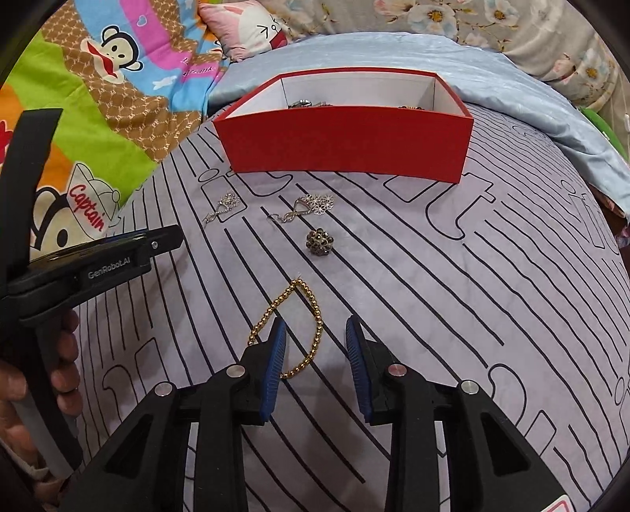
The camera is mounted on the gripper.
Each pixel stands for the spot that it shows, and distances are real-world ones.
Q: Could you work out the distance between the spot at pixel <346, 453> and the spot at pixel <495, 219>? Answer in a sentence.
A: The segment joining the spot at pixel <346, 453> and the spot at pixel <495, 219> has a length of 20.0 cm.
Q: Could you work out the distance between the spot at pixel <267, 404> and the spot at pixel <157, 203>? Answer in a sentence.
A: The segment joining the spot at pixel <267, 404> and the spot at pixel <157, 203> has a length of 27.2 cm.
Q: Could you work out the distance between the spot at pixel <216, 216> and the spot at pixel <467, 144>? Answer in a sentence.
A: The segment joining the spot at pixel <216, 216> and the spot at pixel <467, 144> has a length of 22.7 cm.
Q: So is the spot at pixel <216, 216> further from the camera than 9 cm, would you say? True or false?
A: true
